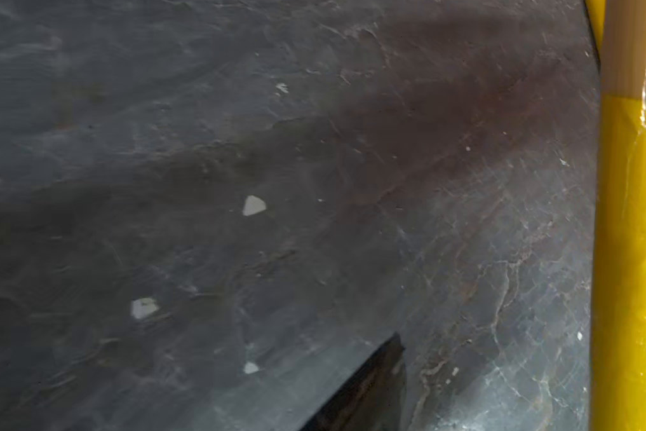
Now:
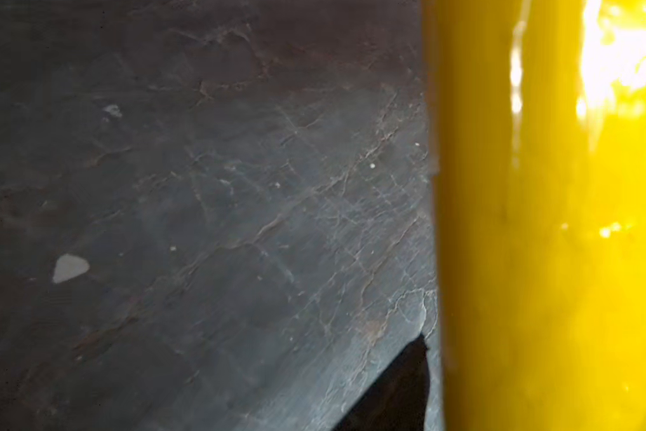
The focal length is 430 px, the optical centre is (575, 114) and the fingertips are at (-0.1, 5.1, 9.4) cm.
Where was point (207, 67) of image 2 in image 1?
[345, 57]
